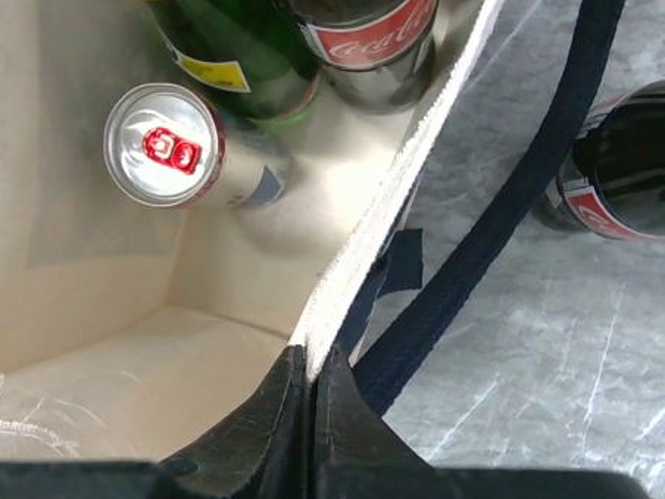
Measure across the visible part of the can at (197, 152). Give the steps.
Physical span ≈ 4.5 cm
Edge pixels: (197, 96), (197, 205)
Span in the image = 205 - 96 = 109 px
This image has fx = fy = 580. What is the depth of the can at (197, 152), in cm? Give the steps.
Depth = focal length · physical span / span in the image = 580 · 4.5 / 109 = 23.9 cm
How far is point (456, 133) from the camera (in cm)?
35.2
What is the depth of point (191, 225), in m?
0.380
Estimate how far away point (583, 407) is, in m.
0.361
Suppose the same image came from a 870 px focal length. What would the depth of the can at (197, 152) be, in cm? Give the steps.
Depth = focal length · physical span / span in the image = 870 · 4.5 / 109 = 35.9 cm
